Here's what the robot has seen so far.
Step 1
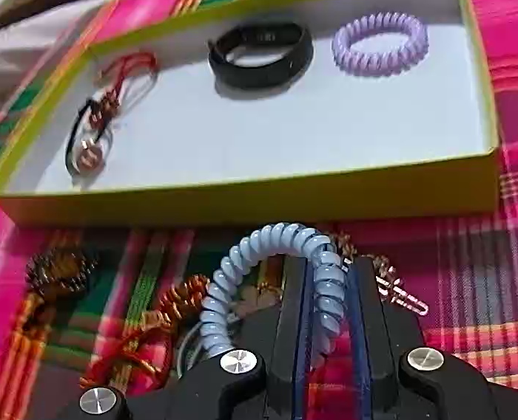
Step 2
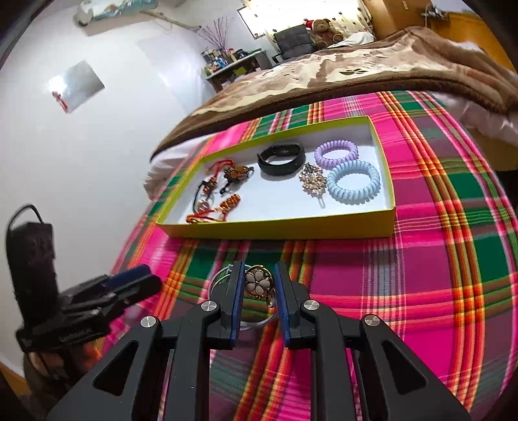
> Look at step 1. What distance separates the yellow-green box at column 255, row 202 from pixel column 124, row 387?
They're about 9.5 cm apart.
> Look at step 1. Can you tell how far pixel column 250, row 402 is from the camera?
Depth: 7.5 cm.
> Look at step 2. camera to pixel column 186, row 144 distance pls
Looks like 67.9 cm.
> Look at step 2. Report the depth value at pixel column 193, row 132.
I'd estimate 67.7 cm.
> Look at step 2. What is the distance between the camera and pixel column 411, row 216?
12.9 cm.
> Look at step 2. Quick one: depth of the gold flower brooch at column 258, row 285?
12.2 cm.
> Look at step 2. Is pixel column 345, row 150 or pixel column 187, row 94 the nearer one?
Pixel column 345, row 150 is nearer.
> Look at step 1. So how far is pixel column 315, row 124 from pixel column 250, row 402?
approx 16.3 cm
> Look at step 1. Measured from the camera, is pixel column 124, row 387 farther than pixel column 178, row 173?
No.
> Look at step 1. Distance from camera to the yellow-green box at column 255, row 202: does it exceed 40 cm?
No.
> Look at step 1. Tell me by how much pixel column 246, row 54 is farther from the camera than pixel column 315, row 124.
Something like 6.2 cm.
